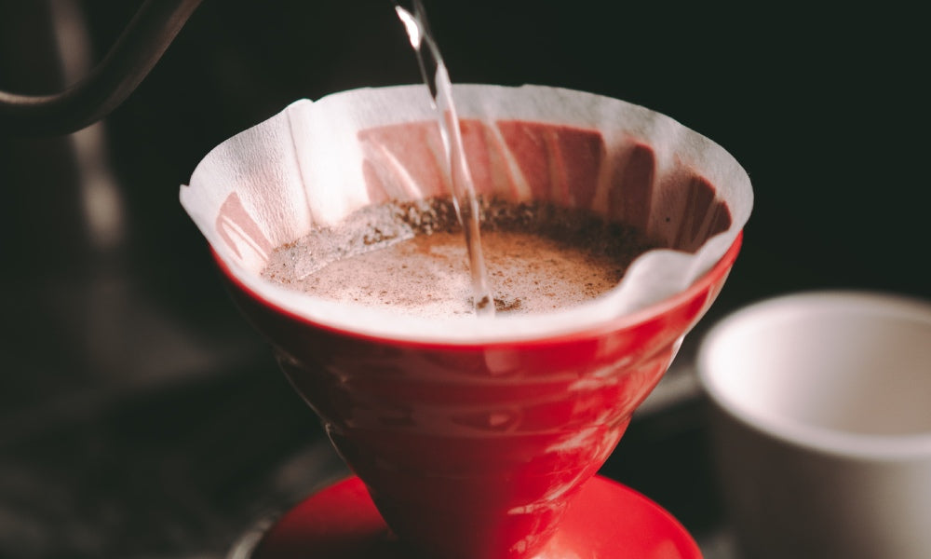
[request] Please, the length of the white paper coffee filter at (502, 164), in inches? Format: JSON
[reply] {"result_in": 4.8}
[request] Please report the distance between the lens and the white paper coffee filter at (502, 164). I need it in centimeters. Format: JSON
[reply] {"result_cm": 32.1}
